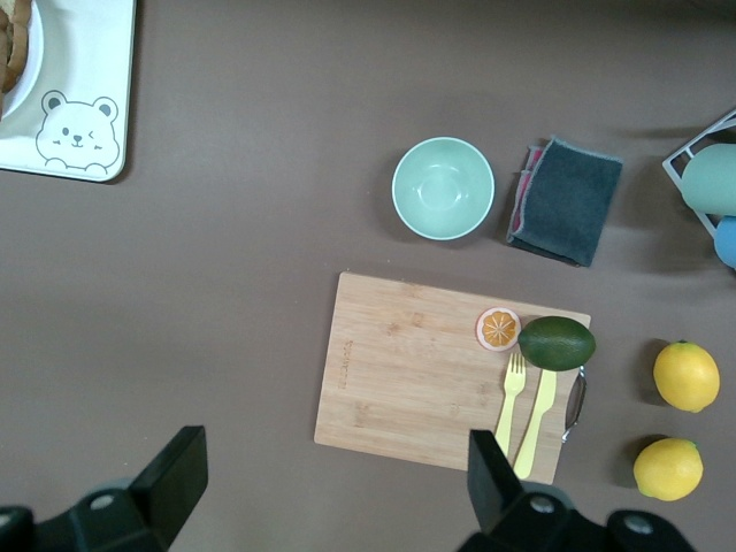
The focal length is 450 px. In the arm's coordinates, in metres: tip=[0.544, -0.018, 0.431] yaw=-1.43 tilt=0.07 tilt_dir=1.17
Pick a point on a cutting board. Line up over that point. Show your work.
Cutting board: at (409, 382)
Spot straight below the gripper: (379, 298)
Offset right in the image ≈ 0.039 m
Offset up in the image ≈ -0.113 m
Image right, in the arm's axes = (cos(yaw), sin(yaw)) = (cos(-1.43), sin(-1.43)) = (0.140, -0.990)
Image up, in the arm's axes = (-sin(yaw), cos(yaw)) = (0.990, 0.140)
Move = offset right × image right + offset up × image up = 0.039 × (0.140, -0.990) + (-0.113) × (0.990, 0.140) = (-0.106, -0.054) m
Target = tip + move = (0.544, -0.018) + (-0.106, -0.054) = (0.438, -0.072) m
Length of the move = √((-0.106)² + (-0.054)²) = 0.119 m
Lined up already (within 0.02 m)? 0.119 ≥ 0.02, so no
